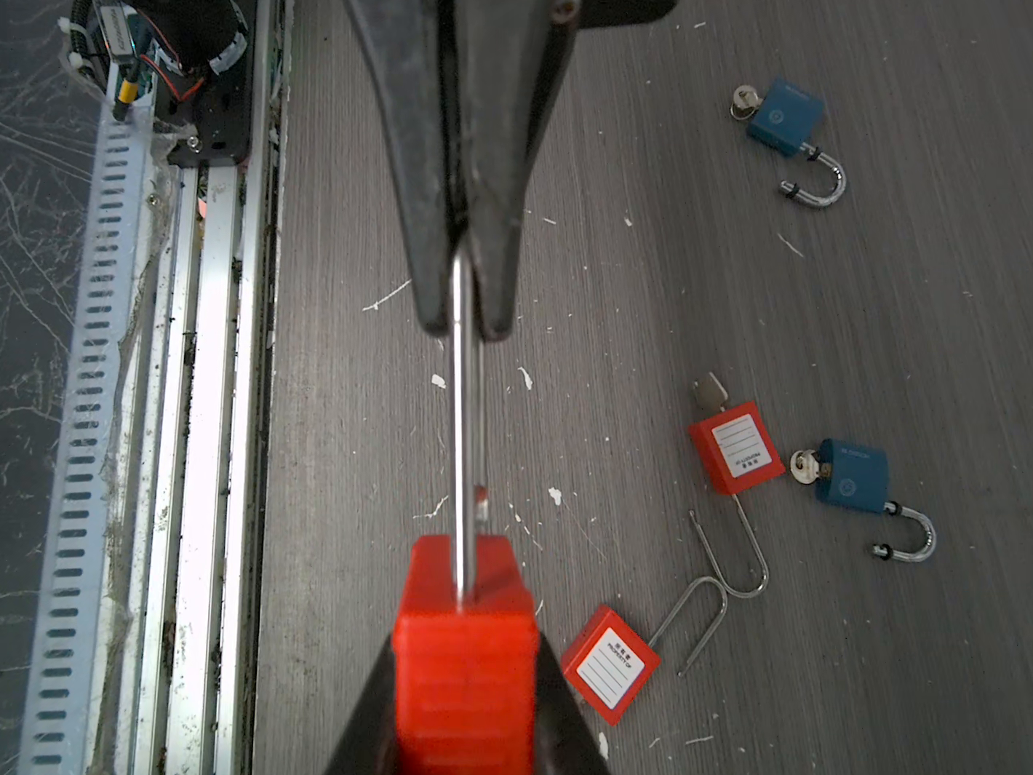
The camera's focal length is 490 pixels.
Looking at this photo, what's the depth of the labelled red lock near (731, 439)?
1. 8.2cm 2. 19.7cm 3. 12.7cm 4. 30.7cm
4
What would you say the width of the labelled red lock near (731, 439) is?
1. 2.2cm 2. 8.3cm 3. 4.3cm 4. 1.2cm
3
